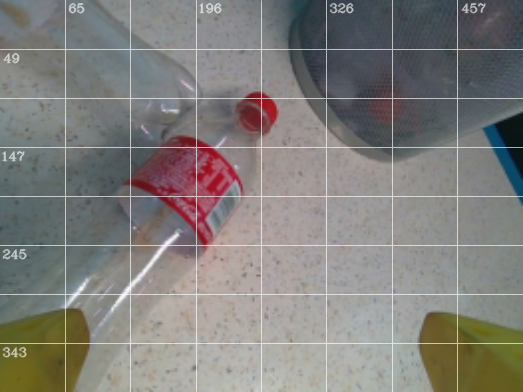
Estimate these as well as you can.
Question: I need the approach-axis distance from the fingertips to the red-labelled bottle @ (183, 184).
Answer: 9.7cm

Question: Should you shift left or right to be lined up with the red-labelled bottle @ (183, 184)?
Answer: Left

